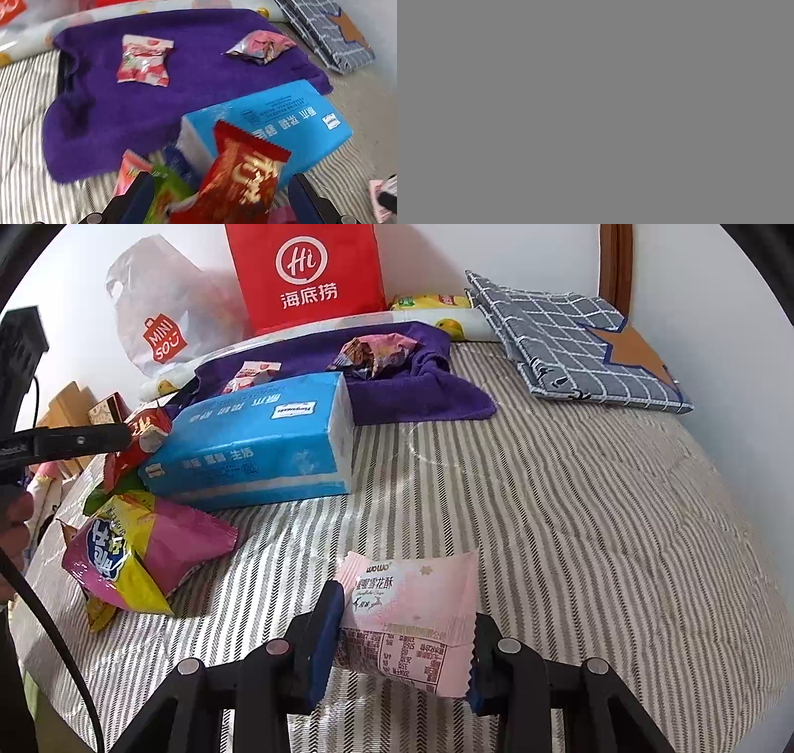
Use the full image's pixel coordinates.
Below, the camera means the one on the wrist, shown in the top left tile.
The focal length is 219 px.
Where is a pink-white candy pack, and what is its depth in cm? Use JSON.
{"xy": [144, 61], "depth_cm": 24.2}
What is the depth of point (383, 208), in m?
0.18
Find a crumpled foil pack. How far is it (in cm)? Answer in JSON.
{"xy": [262, 47], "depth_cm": 28.1}
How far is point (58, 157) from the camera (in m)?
0.14
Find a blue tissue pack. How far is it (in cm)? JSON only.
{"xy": [274, 125], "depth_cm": 17.5}
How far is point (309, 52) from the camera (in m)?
0.41
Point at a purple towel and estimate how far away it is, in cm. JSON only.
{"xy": [118, 111], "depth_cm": 21.6}
